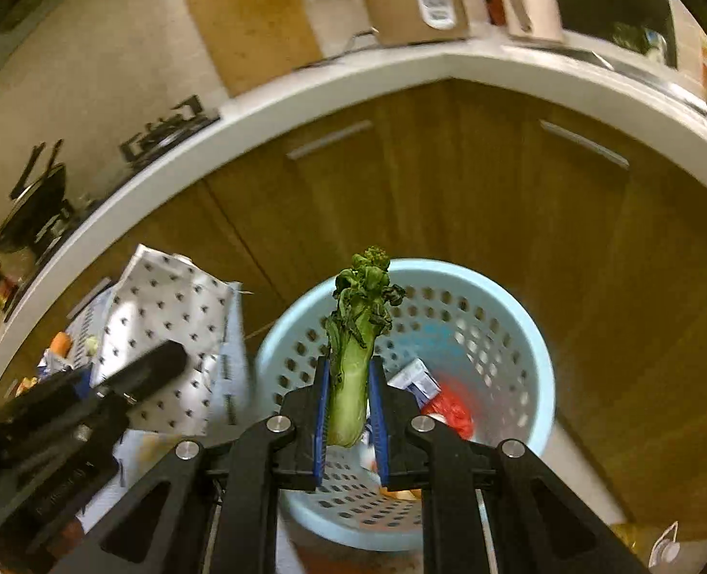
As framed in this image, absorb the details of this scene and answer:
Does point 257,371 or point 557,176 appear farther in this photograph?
point 557,176

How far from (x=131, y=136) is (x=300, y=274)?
75.5cm

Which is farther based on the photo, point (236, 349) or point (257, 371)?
point (257, 371)

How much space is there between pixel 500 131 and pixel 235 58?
0.765m

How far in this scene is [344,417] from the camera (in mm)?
107

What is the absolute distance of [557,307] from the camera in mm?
486

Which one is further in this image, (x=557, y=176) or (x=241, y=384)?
(x=557, y=176)

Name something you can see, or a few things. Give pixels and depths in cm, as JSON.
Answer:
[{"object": "carton", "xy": [415, 380], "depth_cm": 36.4}, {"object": "basket", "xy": [510, 320], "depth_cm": 24.1}, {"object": "corner cabinets", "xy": [448, 185], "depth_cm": 58.7}]

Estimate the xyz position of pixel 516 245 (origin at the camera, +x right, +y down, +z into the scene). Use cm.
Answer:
(33.2, -8.6, 53.6)

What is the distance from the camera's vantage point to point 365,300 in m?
0.126

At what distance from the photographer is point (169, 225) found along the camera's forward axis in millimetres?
392

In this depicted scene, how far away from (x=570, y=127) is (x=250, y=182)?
470 mm

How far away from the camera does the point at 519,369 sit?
0.235m

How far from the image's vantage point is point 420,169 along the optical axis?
1.753ft

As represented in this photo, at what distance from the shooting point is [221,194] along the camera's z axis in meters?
0.406

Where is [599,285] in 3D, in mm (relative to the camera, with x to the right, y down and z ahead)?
(396, -7, 357)

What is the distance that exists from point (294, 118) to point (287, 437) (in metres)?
0.416

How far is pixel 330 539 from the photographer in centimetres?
15.4
